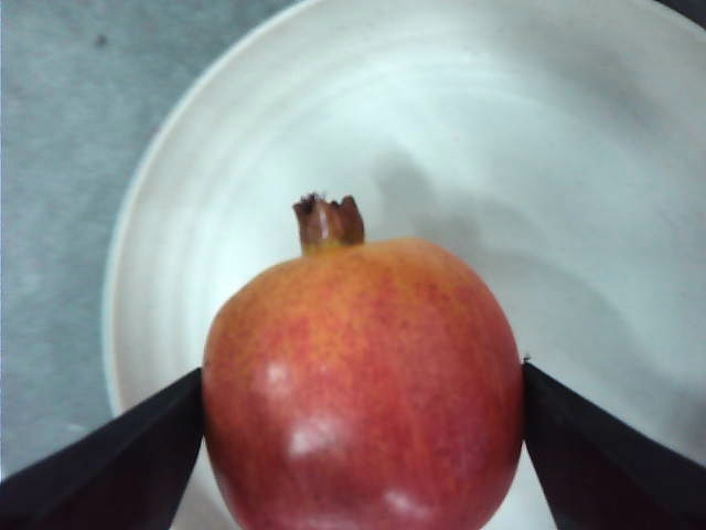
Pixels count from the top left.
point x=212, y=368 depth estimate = 101 millimetres
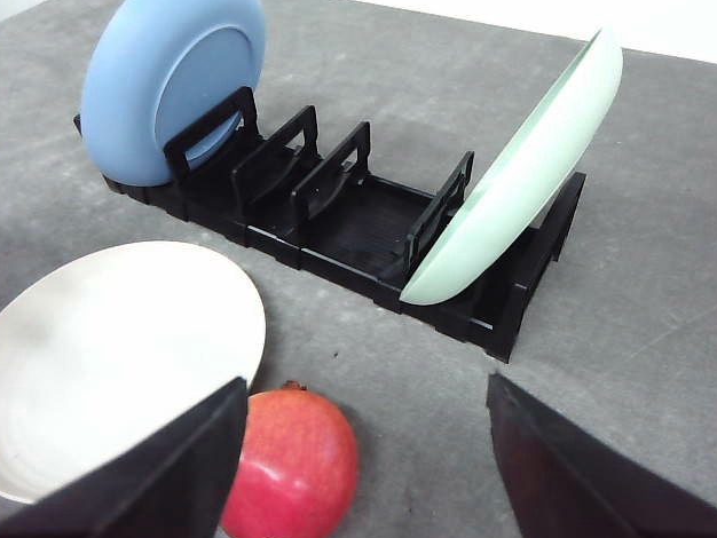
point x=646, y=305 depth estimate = 376 millimetres
